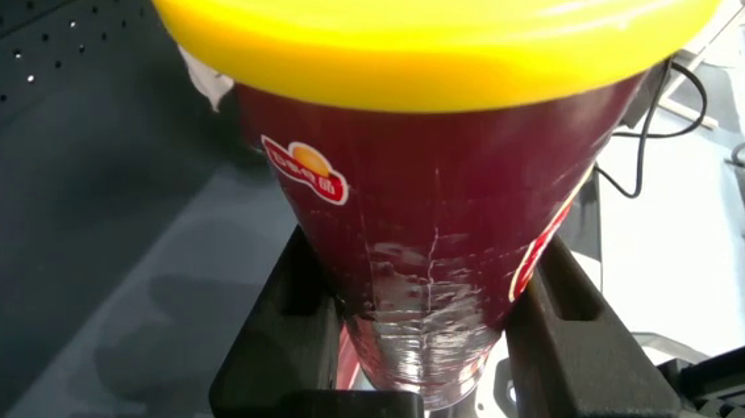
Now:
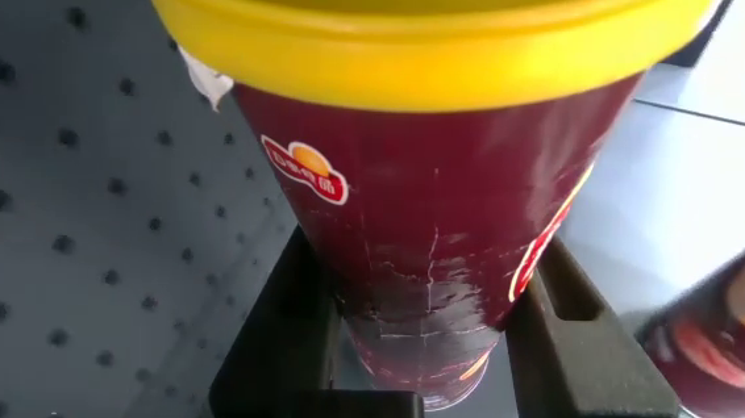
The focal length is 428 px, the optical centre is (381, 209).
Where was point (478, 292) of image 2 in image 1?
on the gripper
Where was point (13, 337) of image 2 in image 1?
out of view
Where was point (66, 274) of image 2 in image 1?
out of view
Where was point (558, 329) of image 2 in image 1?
on the gripper
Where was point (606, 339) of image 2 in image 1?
on the gripper
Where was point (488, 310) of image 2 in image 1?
on the gripper
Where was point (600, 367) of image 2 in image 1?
on the gripper
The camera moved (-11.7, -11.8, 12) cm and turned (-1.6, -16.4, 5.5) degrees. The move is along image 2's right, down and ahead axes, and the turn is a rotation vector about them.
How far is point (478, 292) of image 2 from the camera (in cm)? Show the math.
Same point in image 1: it moves with the camera, so can't triangulate
Depth by eye ≈ 7.3 cm
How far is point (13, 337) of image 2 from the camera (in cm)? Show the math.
Same point in image 1: out of view, so can't triangulate
Depth by eye ≈ 13.5 cm
